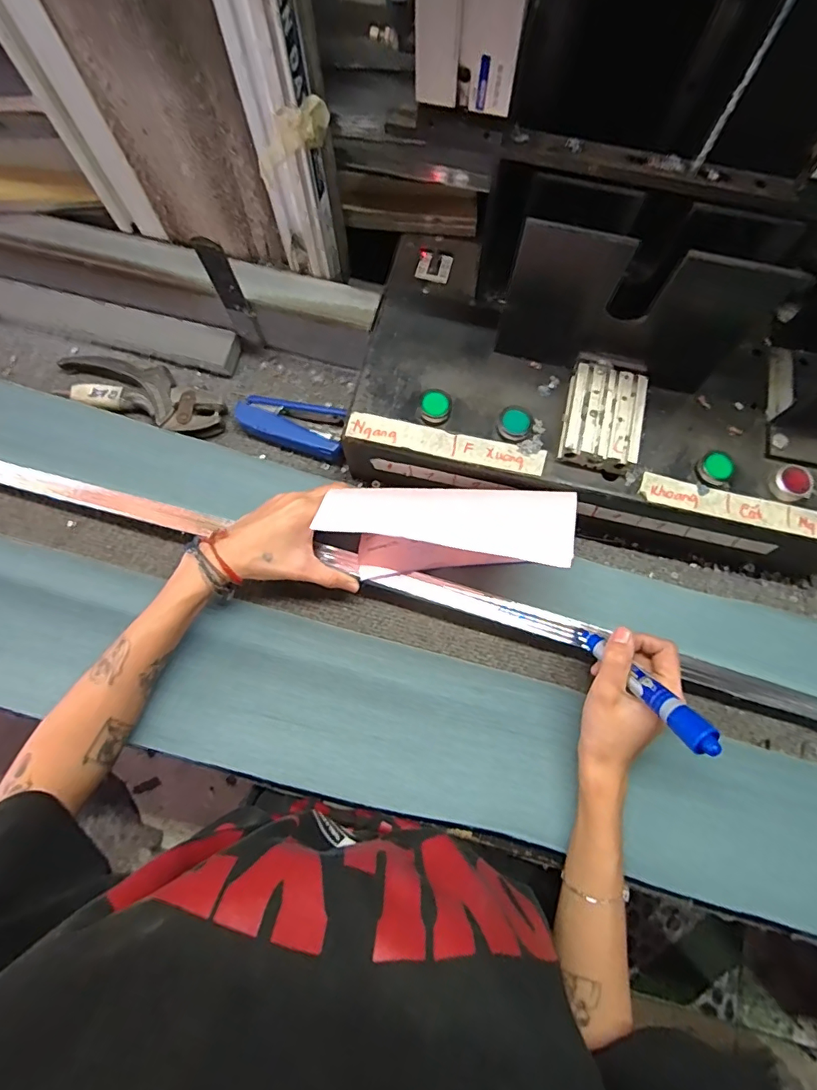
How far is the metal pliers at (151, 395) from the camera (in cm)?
49.2
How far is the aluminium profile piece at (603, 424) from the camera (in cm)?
41.1
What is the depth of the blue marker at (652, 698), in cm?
36.6
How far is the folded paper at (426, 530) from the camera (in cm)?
42.2
